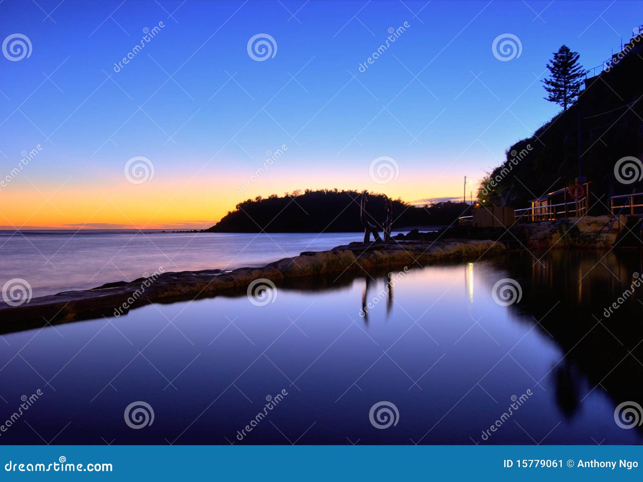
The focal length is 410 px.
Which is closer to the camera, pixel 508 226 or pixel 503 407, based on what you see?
pixel 503 407

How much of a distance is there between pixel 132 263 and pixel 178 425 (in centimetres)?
1703

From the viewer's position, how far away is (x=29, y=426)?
2455 mm

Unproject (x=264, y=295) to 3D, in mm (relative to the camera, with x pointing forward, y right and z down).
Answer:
(6981, -965, 918)

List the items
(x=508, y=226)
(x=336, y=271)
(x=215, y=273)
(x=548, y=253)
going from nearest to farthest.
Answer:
(x=215, y=273)
(x=336, y=271)
(x=548, y=253)
(x=508, y=226)

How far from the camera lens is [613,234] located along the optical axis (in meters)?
15.1

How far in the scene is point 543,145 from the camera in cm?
3648

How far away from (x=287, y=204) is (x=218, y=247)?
28.4 meters

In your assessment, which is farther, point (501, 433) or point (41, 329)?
point (41, 329)

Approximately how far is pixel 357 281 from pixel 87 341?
537 centimetres

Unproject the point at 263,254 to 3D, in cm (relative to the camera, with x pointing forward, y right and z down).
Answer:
(2245, -313, 71)

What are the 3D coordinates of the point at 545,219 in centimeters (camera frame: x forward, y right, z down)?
(2238, 1215, -115)

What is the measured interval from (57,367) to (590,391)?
4.06 m

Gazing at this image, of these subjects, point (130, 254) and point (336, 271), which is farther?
point (130, 254)

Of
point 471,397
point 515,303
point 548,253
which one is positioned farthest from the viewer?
point 548,253

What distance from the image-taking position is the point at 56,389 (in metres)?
3.01

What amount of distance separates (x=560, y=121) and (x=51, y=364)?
43.3 m

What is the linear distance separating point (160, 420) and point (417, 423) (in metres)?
1.53

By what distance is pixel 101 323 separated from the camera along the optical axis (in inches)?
200

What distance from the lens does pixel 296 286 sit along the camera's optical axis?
8010 mm

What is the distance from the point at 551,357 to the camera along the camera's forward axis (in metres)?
3.39

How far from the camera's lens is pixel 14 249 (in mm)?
30273

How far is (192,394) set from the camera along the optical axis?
9.37ft
